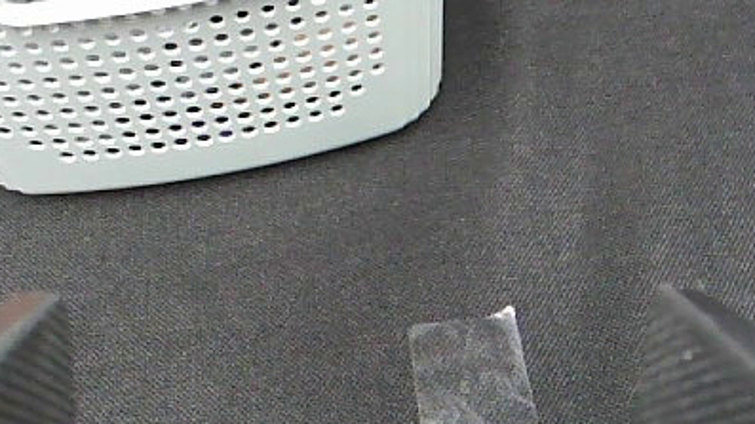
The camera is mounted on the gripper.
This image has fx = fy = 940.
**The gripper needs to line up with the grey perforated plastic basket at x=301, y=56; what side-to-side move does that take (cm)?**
left: 1.8

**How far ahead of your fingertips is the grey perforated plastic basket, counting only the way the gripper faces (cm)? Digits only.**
27.7

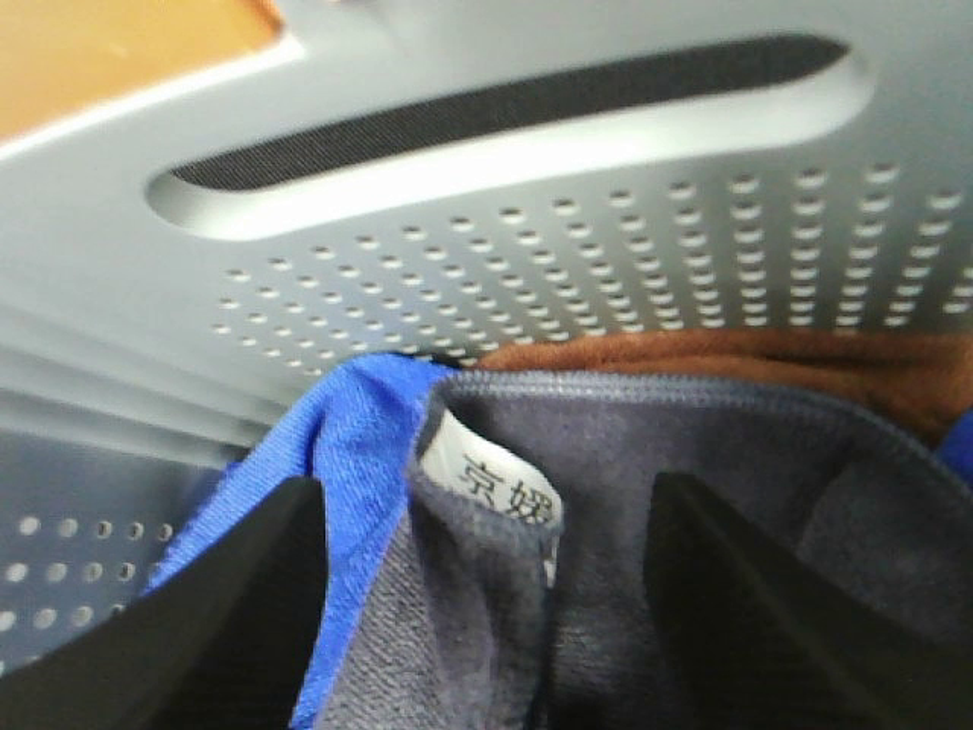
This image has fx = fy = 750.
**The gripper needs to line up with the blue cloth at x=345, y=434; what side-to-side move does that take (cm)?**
left: 3.4

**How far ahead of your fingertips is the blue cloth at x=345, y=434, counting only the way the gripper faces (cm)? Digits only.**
6.8

